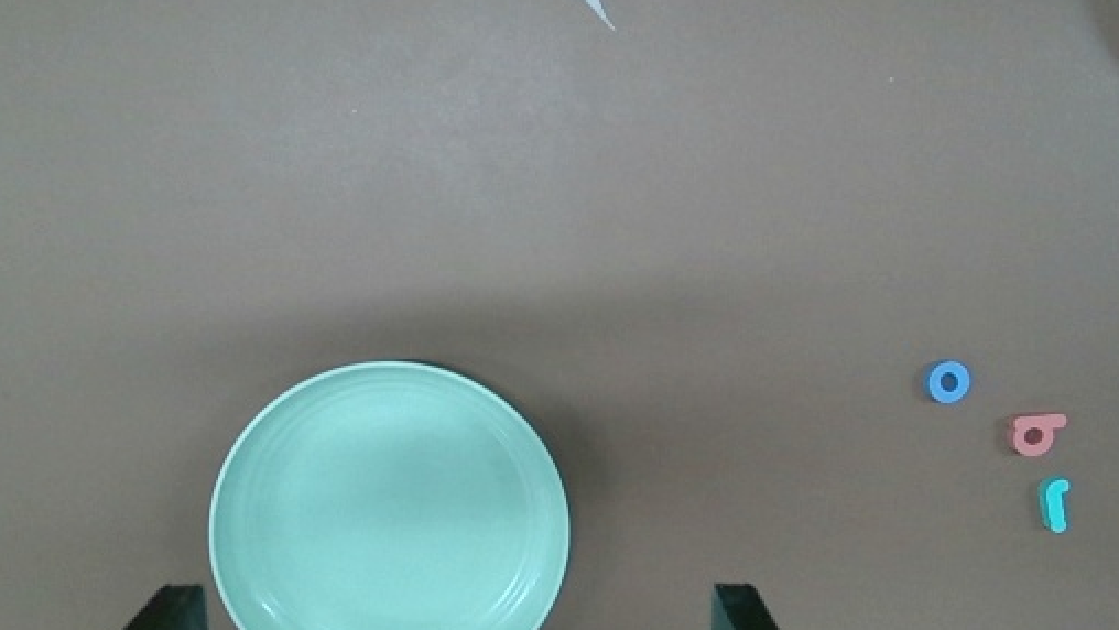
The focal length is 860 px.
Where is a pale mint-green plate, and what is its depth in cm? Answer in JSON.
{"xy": [388, 507], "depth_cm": 49.1}
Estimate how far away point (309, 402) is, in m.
0.475
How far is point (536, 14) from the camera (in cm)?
47.1
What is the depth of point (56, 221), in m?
0.472
